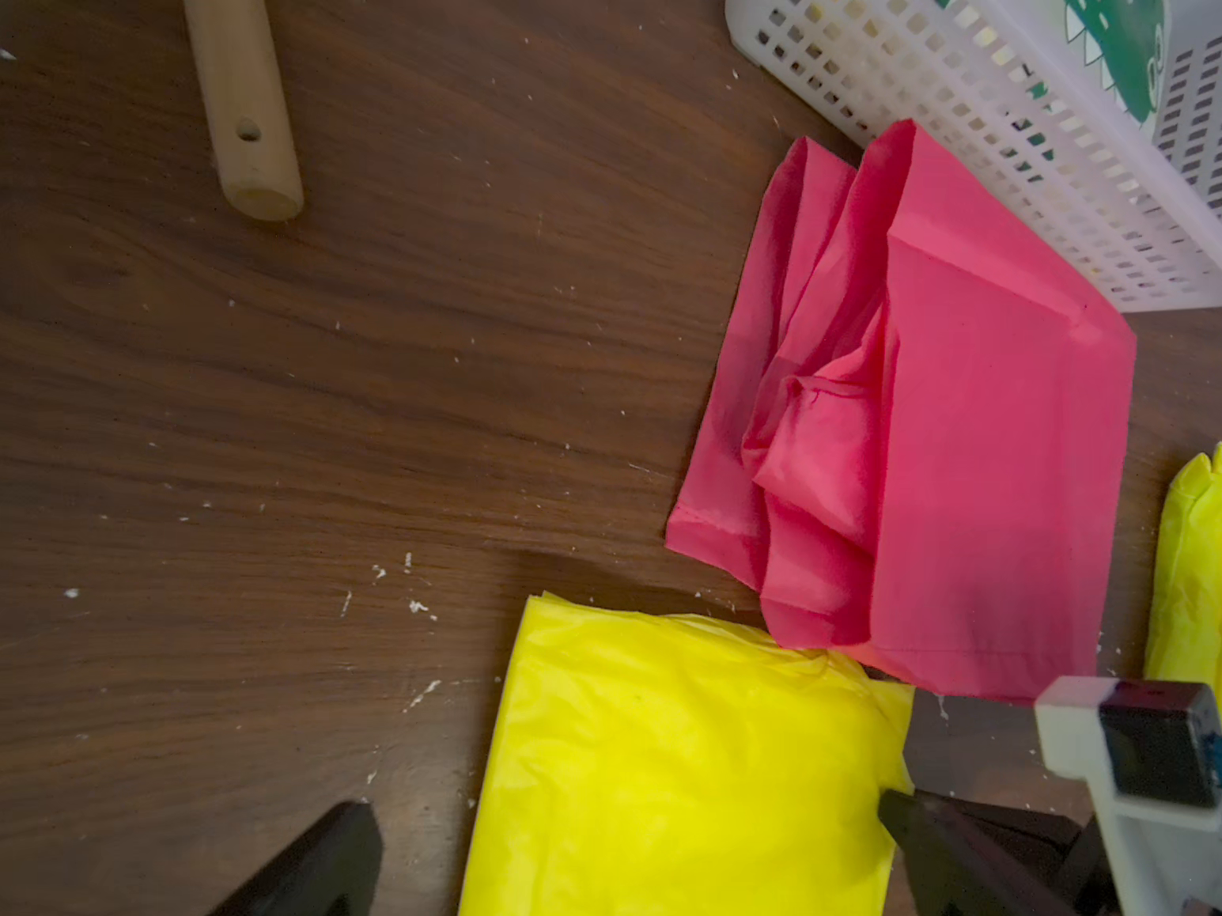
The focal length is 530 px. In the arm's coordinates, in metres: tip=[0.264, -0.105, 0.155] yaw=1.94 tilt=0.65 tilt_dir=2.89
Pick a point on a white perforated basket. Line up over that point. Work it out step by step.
White perforated basket: pixel (1201, 215)
Going straight down, the gripper lands at: (517, 659)
Gap right in the picture ≈ 0.264 m
Gap up in the picture ≈ 0.170 m
Picture right, in the arm's axes = (cos(yaw), sin(yaw)) = (cos(1.94), sin(1.94)) = (-0.361, 0.933)
Picture up, in the arm's axes = (-sin(yaw), cos(yaw)) = (-0.933, -0.361)
Move = gap right × picture right + gap up × picture up = 0.264 × (-0.361, 0.933) + 0.170 × (-0.933, -0.361) = (-0.254, 0.185) m
Target = tip + move = (0.264, -0.105) + (-0.254, 0.185) = (0.010, 0.080) m
Length of the move = √((-0.254)² + 0.185²) = 0.314 m
Lined up to begin with (within 0.02 m)? 0.314 ≥ 0.02, so no
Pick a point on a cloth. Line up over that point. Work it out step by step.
Cloth: pixel (901, 486)
Going straight down, the gripper lands at: (517, 659)
Gap right in the picture ≈ 0.166 m
Gap up in the picture ≈ 0.066 m
Picture right, in the arm's axes = (cos(yaw), sin(yaw)) = (cos(1.94), sin(1.94)) = (-0.361, 0.933)
Picture up, in the arm's axes = (-sin(yaw), cos(yaw)) = (-0.933, -0.361)
Move = gap right × picture right + gap up × picture up = 0.166 × (-0.361, 0.933) + 0.066 × (-0.933, -0.361) = (-0.122, 0.131) m
Target = tip + move = (0.264, -0.105) + (-0.122, 0.131) = (0.142, 0.026) m
Length of the move = √((-0.122)² + 0.131²) = 0.179 m
Lined up to begin with (within 0.02 m)? 0.179 ≥ 0.02, so no
